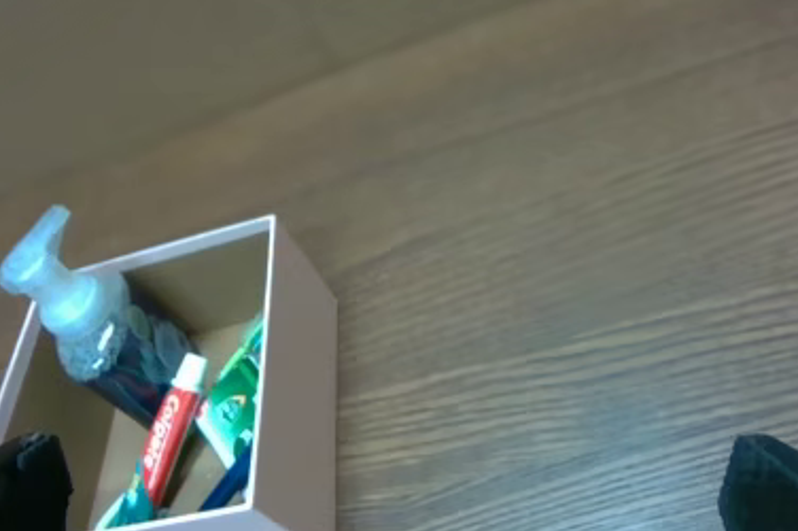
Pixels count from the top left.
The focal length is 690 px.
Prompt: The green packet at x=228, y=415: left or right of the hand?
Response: left

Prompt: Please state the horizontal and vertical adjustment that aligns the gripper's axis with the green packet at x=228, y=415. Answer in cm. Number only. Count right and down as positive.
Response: -10.3, 22.7

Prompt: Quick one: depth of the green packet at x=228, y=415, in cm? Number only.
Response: 44.6

